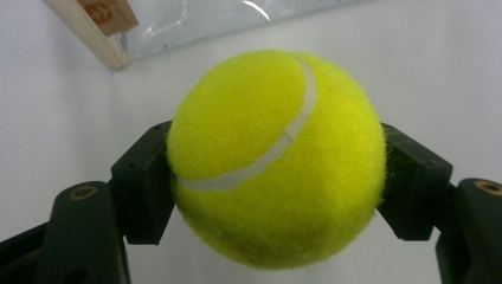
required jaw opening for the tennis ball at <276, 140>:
6.3 centimetres
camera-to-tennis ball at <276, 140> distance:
6.4 centimetres
